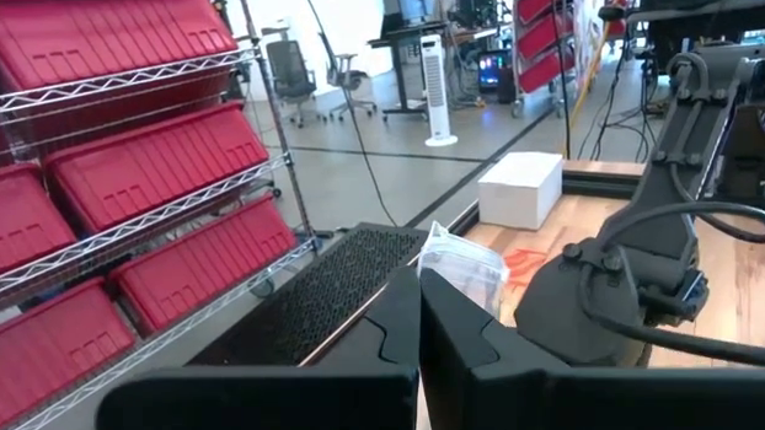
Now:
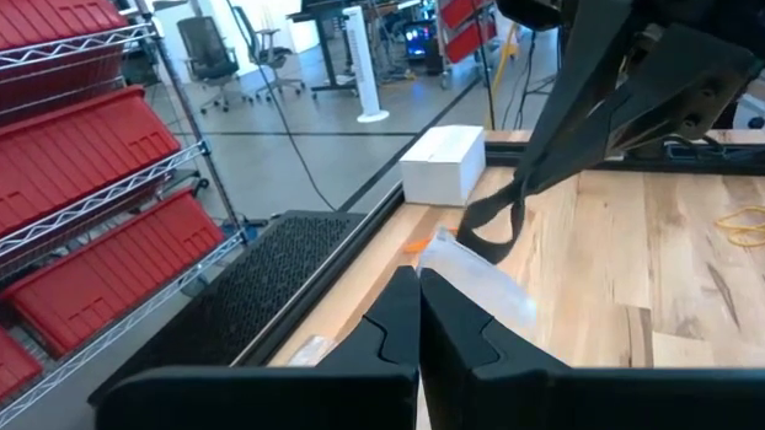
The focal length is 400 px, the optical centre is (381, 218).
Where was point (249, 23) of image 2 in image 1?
[330, 48]
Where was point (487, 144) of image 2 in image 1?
[564, 172]
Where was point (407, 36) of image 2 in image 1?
[480, 64]
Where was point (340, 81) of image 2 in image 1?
[411, 105]
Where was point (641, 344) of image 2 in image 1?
hidden
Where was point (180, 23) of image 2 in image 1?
[268, 46]
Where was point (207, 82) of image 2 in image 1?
[286, 100]
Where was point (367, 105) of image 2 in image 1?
[437, 129]
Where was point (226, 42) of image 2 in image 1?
[307, 64]
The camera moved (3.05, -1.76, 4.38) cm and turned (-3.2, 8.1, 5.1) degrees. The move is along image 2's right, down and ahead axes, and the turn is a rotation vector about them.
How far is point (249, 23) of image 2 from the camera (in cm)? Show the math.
Match in image 1: (330, 48)
Lens distortion: small
Corrected for the turn = (330, 48) rotated by (3.2, -8.1, -5.1) degrees = (252, 23)
Parallax in x = 252 - 249 = 3 px, too small to triangulate
Estimated depth: about 435.4 cm
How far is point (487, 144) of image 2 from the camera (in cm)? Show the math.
Match in image 1: (564, 172)
Lens distortion: small
Corrected for the turn = (564, 172) rotated by (3.2, -8.1, -5.1) degrees = (495, 139)
Parallax in x = 495 - 487 = 8 px, too small to triangulate
Estimated depth: about 78.1 cm
